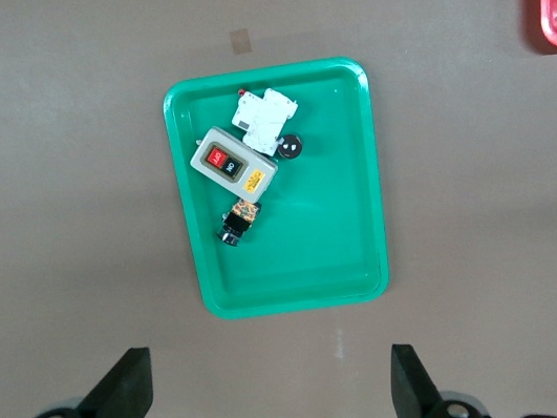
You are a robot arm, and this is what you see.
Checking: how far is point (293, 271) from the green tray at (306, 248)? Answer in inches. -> 1.6 inches
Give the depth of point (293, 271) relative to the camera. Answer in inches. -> 23.4 inches
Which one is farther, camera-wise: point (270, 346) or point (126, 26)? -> Point (270, 346)
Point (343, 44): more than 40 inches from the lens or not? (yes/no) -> No
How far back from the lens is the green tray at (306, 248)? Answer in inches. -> 23.0 inches
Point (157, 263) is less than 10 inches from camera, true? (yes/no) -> No
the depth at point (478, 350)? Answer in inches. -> 24.1 inches
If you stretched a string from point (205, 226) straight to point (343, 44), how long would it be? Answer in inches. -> 12.0 inches
